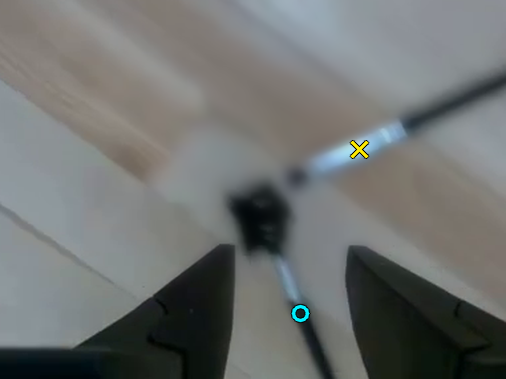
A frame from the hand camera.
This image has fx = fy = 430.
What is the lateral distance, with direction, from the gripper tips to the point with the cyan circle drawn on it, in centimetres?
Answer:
It's 1.0 cm to the right.
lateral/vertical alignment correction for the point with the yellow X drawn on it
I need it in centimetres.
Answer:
You'd go 3.1 cm to the right and 1.1 cm up.
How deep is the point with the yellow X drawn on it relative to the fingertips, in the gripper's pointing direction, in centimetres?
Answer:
Looks like 7.0 cm.
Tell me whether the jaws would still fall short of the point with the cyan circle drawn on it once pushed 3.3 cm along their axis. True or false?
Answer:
True
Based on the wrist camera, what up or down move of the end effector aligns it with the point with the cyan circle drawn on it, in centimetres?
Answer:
Offset is 5.7 cm down.
